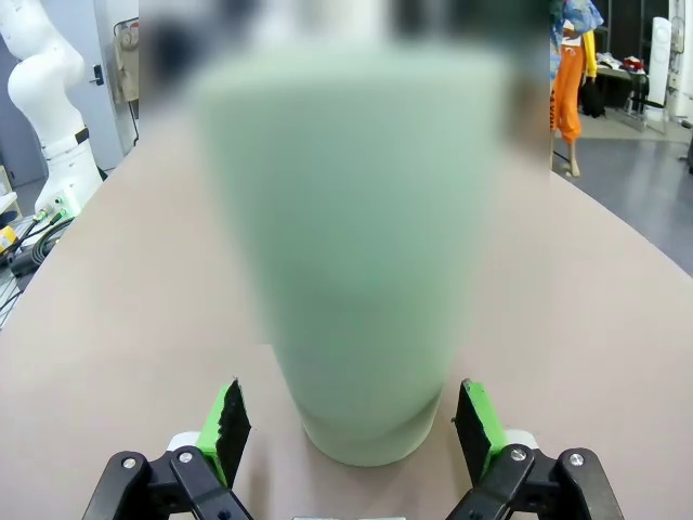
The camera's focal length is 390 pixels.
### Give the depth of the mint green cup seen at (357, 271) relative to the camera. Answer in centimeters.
9 cm.

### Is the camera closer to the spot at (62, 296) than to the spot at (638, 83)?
Yes.

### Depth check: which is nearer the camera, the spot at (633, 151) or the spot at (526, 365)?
The spot at (526, 365).

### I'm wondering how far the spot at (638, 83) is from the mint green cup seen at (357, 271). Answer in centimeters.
598 cm.

